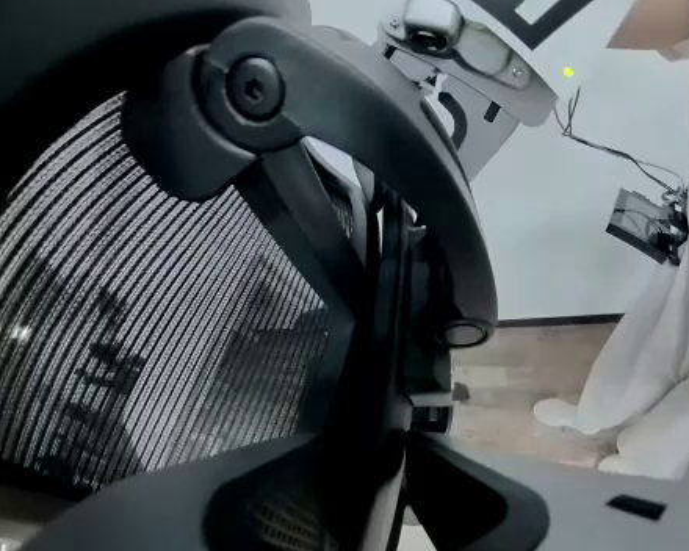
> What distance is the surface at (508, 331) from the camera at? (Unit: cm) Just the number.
91.7
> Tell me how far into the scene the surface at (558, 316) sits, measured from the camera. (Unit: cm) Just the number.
77.1
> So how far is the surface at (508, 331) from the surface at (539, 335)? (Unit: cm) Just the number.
14.6
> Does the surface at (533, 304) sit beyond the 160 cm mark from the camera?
No
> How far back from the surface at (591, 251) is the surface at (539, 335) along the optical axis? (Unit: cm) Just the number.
23.9
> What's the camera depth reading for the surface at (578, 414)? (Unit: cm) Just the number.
51.7
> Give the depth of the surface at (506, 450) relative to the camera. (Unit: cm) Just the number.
60.6
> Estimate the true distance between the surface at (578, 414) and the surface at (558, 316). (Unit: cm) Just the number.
42.2
